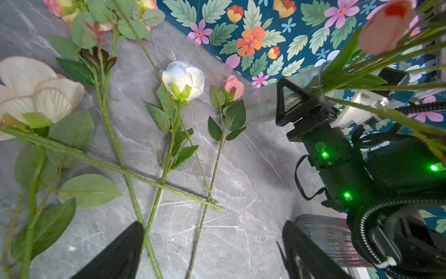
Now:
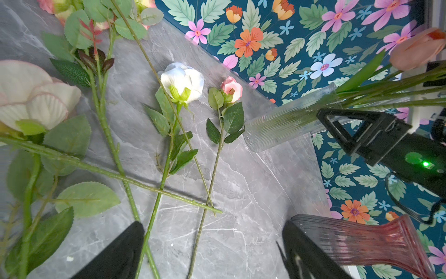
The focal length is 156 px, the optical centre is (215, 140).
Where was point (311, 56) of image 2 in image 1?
[314, 53]
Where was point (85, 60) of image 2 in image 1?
[89, 59]
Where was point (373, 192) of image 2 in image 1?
hidden
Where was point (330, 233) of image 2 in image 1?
[338, 233]
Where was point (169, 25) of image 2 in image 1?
[172, 26]
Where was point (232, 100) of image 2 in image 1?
[234, 98]
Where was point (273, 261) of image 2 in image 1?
[277, 261]
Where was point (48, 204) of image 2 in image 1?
[52, 194]
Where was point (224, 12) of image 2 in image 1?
[225, 12]
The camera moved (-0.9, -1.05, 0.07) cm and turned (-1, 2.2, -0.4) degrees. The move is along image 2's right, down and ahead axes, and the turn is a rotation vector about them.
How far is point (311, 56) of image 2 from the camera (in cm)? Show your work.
In image 1: (314, 53)
Lens distortion: small, but non-square pixels can throw off triangulation
Depth by eye ~ 44.8 cm
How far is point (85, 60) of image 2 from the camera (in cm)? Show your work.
In image 1: (89, 59)
Lens distortion: small, but non-square pixels can throw off triangulation
Depth by eye ~ 19.3 cm
